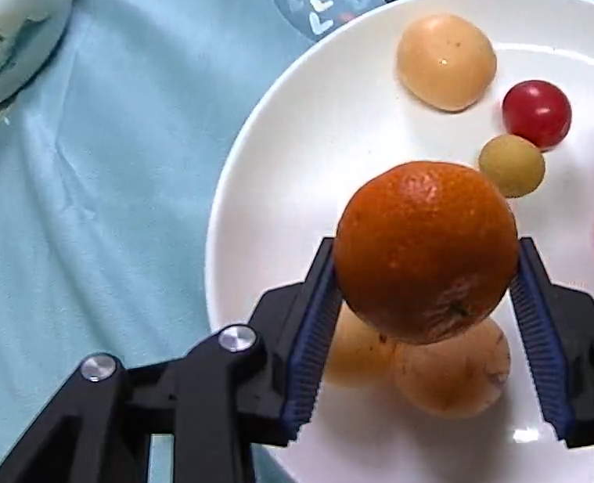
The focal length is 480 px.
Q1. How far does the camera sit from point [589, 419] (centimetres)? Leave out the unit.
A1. 6.3

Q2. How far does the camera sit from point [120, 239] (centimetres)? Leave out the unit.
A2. 22.7

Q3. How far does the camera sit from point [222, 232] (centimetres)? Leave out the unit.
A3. 18.4

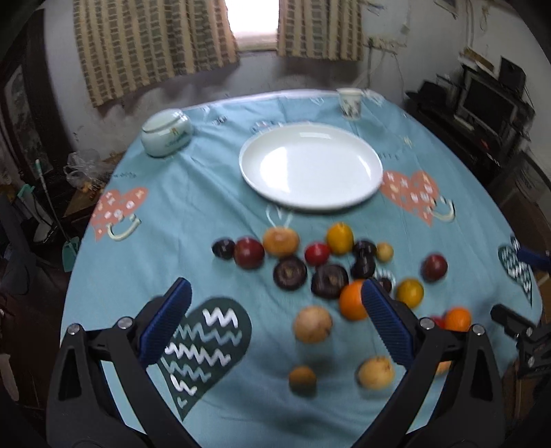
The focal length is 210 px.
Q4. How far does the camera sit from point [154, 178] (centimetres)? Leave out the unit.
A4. 38.8

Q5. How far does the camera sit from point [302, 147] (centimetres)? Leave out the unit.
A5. 41.8

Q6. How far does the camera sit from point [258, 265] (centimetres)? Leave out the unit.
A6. 25.3

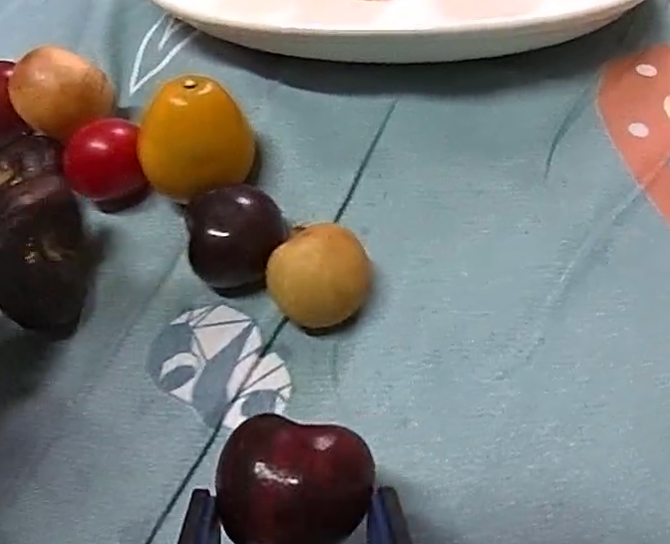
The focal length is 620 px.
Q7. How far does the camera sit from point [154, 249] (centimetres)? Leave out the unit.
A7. 19.4

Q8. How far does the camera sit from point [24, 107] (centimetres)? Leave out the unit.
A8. 20.9

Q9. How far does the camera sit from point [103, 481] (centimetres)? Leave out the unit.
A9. 15.0

